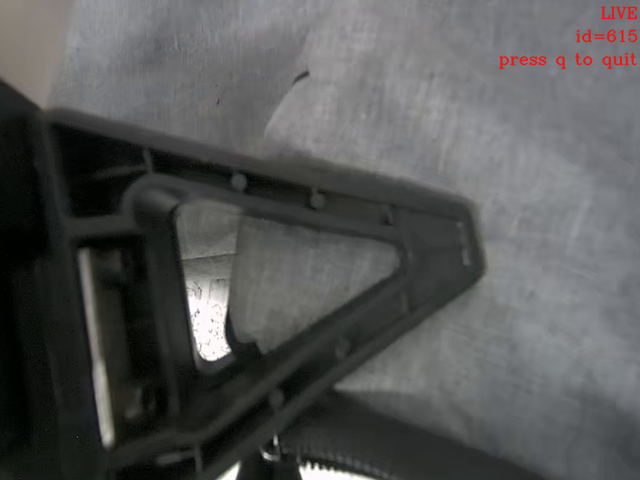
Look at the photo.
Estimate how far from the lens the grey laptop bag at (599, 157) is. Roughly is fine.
9cm
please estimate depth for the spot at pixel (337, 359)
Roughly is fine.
8cm
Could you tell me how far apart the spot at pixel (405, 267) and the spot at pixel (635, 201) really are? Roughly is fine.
4cm
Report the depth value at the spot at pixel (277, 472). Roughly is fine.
8cm
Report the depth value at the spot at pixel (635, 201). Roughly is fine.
8cm
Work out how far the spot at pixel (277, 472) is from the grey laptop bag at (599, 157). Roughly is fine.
9cm
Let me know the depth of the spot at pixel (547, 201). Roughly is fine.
9cm
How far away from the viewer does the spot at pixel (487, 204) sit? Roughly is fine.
9cm
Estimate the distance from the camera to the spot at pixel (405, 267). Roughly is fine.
8cm
